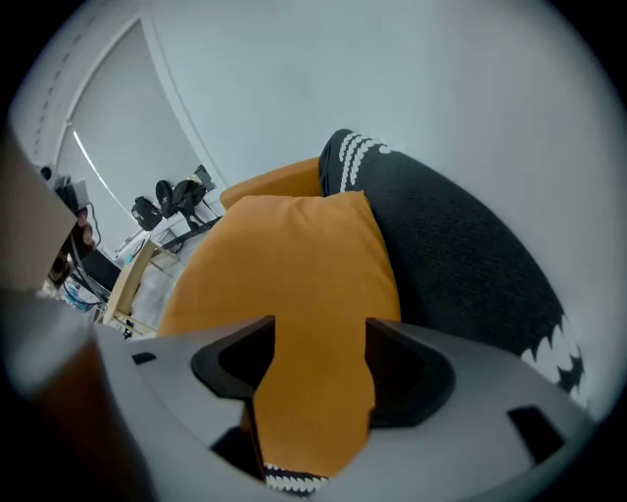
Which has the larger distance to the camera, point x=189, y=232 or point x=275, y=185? Point x=189, y=232
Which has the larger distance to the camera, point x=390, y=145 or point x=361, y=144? Point x=361, y=144
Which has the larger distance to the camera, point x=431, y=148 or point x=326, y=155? Point x=326, y=155
